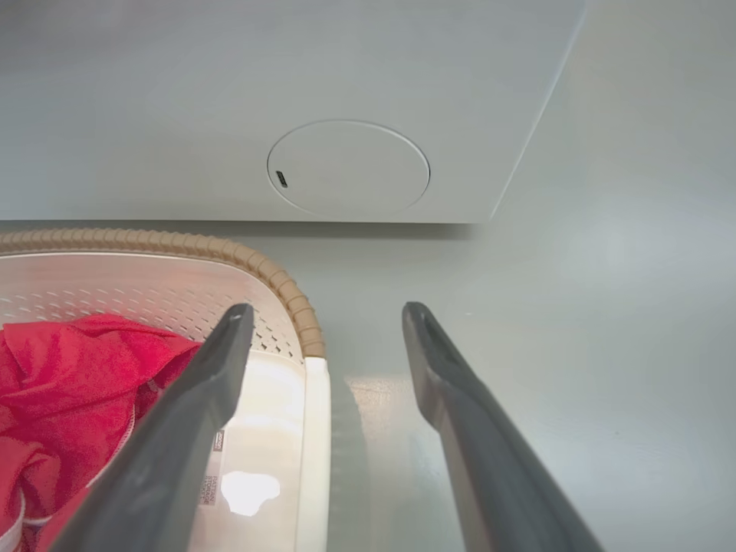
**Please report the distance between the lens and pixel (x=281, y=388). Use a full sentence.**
From the viewpoint of this photo, pixel (x=281, y=388) is 23.5 cm away.

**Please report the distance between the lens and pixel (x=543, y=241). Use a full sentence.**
From the viewpoint of this photo, pixel (x=543, y=241) is 32.0 cm away.

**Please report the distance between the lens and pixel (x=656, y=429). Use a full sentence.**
From the viewpoint of this photo, pixel (x=656, y=429) is 26.4 cm away.

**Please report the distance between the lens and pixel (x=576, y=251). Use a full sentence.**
From the viewpoint of this photo, pixel (x=576, y=251) is 32.3 cm away.

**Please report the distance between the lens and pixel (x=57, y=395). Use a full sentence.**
From the viewpoint of this photo, pixel (x=57, y=395) is 18.7 cm away.

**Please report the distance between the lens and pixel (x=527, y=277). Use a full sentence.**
From the viewpoint of this photo, pixel (x=527, y=277) is 30.7 cm away.

